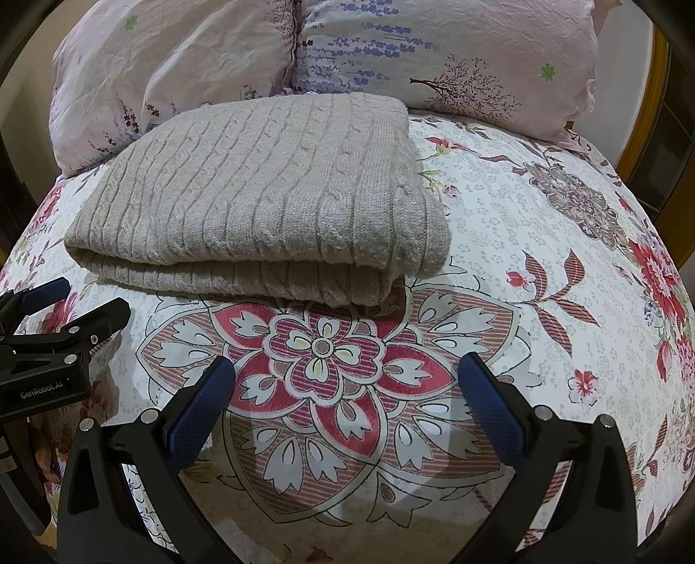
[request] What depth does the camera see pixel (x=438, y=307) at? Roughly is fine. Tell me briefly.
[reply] Pixel (x=438, y=307) lies at roughly 133 mm from the camera.
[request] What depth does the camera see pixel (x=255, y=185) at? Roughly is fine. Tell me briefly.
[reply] Pixel (x=255, y=185) lies at roughly 113 mm from the camera.
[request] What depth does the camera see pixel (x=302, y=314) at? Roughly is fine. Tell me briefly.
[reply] Pixel (x=302, y=314) lies at roughly 131 mm from the camera.
